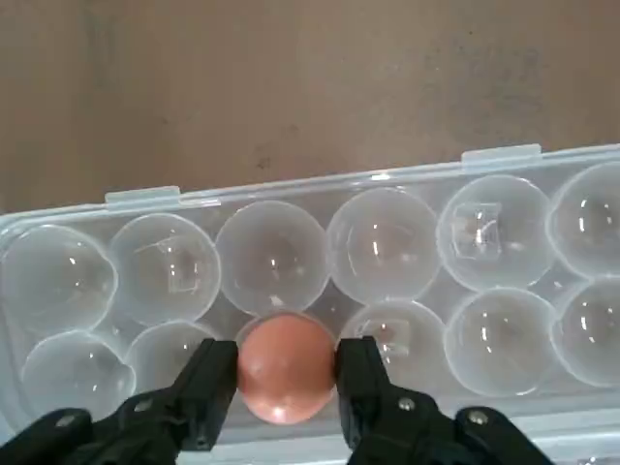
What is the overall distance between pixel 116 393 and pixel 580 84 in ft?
0.88

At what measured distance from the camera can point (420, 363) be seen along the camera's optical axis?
0.17 metres

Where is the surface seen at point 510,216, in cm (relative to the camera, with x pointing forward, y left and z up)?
(16.3, -8.6, 0.9)

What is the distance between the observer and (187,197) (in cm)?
15.1

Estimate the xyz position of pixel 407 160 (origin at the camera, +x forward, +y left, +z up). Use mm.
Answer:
(182, -46, 37)

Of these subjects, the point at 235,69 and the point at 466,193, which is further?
the point at 235,69

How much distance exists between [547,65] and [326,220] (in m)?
0.13

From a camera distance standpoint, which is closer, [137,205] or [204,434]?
[204,434]

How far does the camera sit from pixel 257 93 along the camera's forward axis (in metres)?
0.18

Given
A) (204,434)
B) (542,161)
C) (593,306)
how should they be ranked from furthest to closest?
(593,306)
(542,161)
(204,434)

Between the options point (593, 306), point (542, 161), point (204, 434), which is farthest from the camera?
point (593, 306)

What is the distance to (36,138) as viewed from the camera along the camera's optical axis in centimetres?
18.5

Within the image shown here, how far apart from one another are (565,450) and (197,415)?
0.508ft

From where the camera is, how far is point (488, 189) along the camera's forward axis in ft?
0.51

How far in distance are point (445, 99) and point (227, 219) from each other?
11.8 cm

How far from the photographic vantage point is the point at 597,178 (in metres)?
0.16

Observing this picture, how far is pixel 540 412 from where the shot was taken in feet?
0.53

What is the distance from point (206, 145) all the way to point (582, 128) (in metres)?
0.18

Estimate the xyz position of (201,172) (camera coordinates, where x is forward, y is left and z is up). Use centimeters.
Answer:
(18.4, 5.5, 3.1)

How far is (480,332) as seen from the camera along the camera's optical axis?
0.17 metres

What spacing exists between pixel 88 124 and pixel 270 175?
0.09 meters

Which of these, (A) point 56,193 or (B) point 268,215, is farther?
(A) point 56,193

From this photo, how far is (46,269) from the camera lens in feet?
0.56
